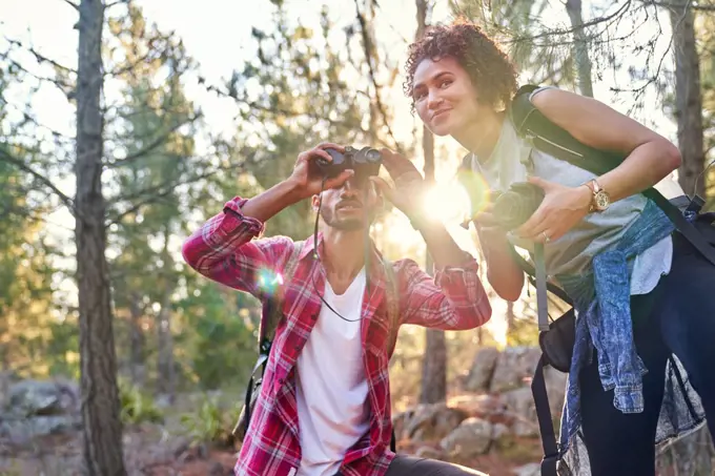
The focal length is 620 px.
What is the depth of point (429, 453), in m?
5.75
